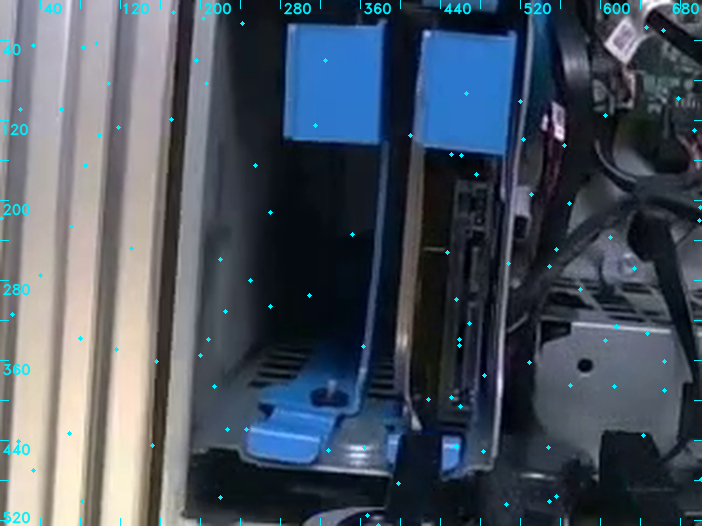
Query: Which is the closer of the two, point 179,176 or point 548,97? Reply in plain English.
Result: The nearer one is point 179,176.
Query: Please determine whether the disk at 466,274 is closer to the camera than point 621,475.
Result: No
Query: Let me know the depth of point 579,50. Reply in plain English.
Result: The camera is 23.1 cm from point 579,50.
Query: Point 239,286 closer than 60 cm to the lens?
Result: Yes
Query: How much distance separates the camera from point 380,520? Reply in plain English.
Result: Depth: 12.0 cm.
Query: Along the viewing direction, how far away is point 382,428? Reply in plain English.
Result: Depth: 23.4 cm.
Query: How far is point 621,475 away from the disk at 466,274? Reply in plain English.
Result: 8.5 cm or so.
